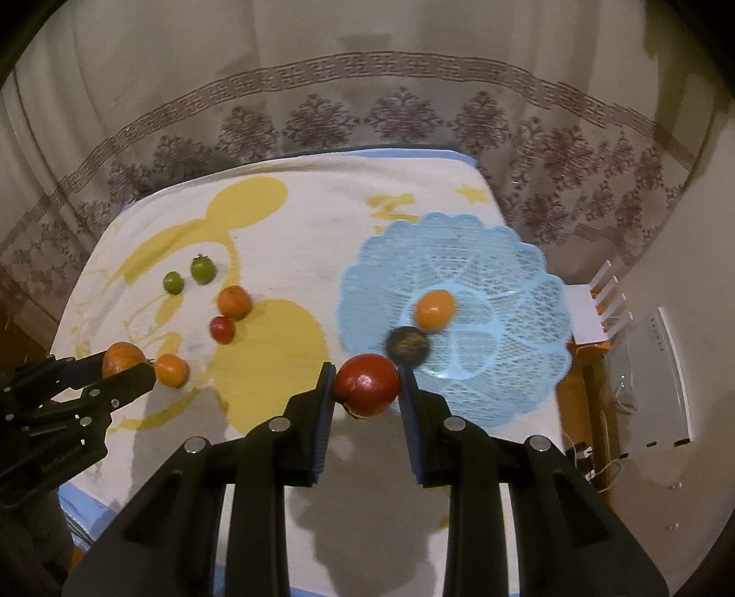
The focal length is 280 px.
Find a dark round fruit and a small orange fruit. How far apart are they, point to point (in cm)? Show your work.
Dark round fruit: pixel (407, 342), depth ≈ 24.0 cm
Small orange fruit: pixel (435, 309), depth ≈ 25.0 cm
Difference across the image ≈ 3.9 cm
Depth difference = 25.0 − 24.0 = 1.0 cm
Total distance = √(difference across the image² + depth difference²) = √(3.9² + 1.0²) = 4.0 cm
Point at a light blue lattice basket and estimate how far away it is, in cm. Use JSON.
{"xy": [506, 276], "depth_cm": 27.6}
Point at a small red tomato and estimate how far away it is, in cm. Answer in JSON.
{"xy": [222, 328], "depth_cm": 27.8}
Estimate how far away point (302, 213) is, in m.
0.38
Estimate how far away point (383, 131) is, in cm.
47.9
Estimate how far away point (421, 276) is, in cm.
29.9
